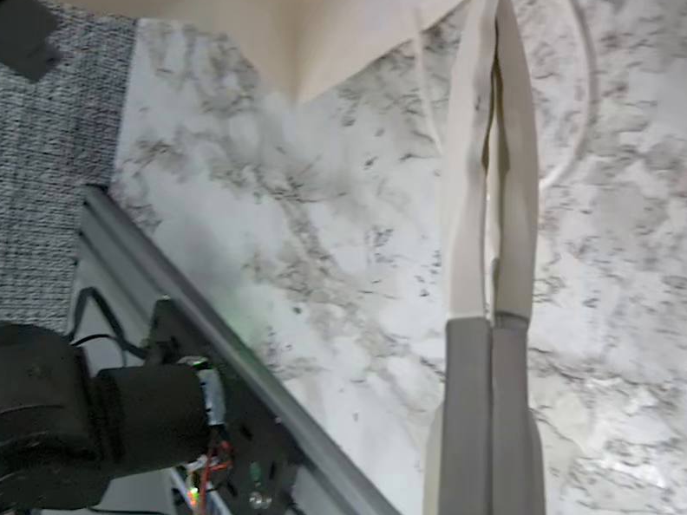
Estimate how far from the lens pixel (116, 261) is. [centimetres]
58.7
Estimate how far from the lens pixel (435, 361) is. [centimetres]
26.7
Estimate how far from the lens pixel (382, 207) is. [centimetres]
30.3
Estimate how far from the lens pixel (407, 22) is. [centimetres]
29.5
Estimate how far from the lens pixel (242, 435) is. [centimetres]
38.3
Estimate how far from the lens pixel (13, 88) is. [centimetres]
60.8
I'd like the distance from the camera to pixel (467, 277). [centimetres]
9.1
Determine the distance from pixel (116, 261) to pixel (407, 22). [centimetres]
38.4
